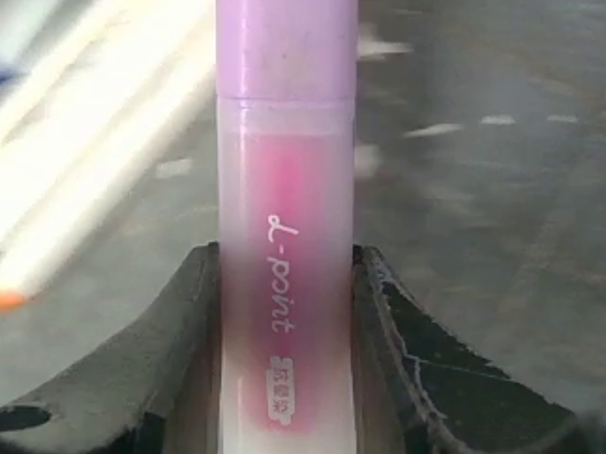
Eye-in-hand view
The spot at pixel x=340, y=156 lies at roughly 135 millimeters from the camera.
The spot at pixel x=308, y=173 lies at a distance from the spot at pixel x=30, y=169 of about 74 millimeters.
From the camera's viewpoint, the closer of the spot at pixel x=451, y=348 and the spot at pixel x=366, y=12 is the spot at pixel x=451, y=348.
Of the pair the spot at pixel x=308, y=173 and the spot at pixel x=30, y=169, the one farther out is the spot at pixel x=30, y=169.
